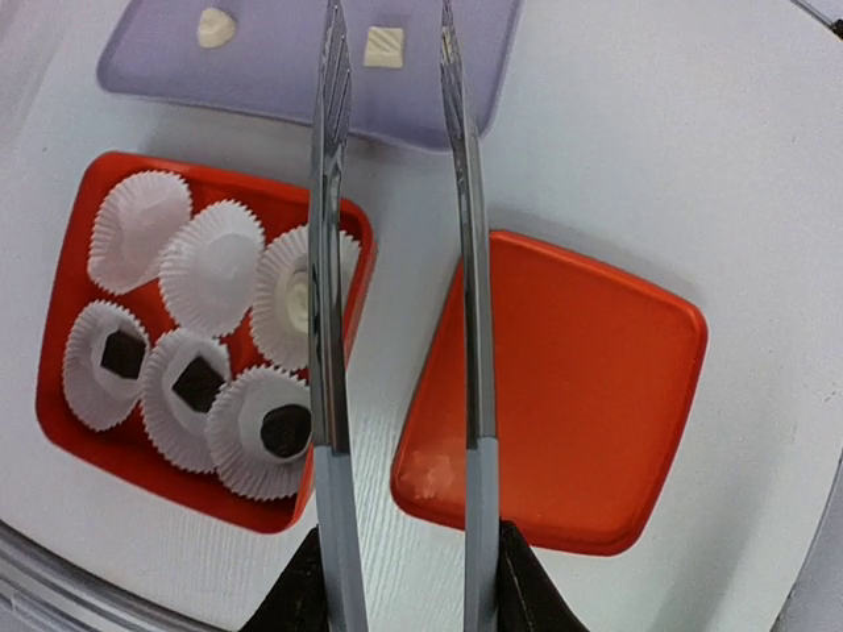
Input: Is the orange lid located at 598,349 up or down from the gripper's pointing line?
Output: down
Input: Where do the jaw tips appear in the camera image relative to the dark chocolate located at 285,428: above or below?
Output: Below
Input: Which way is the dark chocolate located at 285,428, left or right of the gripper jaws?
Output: left
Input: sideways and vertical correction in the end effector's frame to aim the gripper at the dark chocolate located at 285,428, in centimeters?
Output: left by 7.5 and down by 9.0
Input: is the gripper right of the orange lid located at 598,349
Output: No
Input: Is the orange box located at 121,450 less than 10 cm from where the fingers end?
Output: No
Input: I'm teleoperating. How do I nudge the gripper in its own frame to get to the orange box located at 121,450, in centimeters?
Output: left by 18.5, down by 9.7 and forward by 12.1
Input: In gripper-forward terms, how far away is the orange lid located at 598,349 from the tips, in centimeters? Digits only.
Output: 17.8
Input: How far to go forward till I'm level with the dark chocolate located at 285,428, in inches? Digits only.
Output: 5.7
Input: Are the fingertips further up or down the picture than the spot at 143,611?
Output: Up
